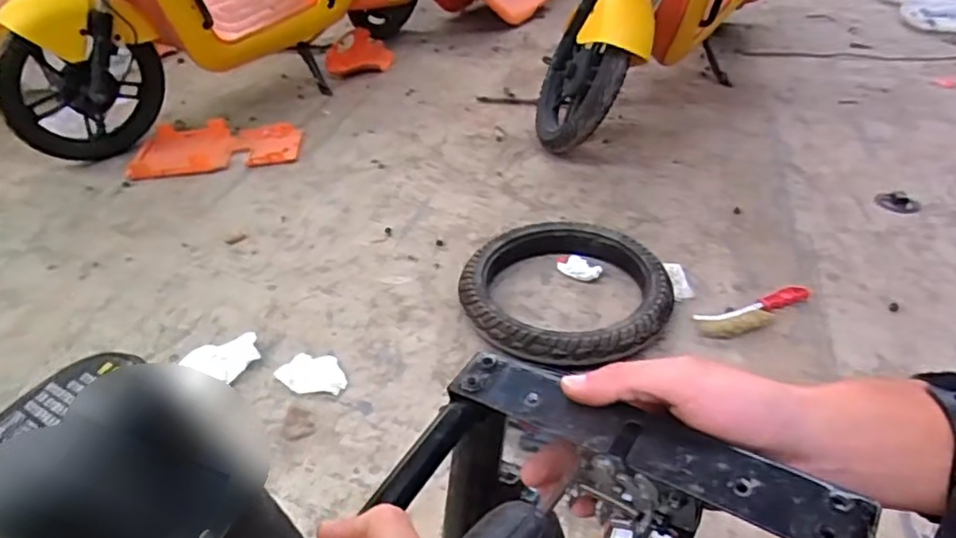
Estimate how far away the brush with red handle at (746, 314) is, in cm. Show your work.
Edge pixels: (696, 328), (810, 293)
Real span ≈ 20.3 cm
Span in the image = √((810 - 696)² + (328 - 293)²) = 119 px
Focal length ≈ 640 px
Distance from the camera = focal length × real span / span in the image = 640 × 20.3 / 119 = 109.2 cm
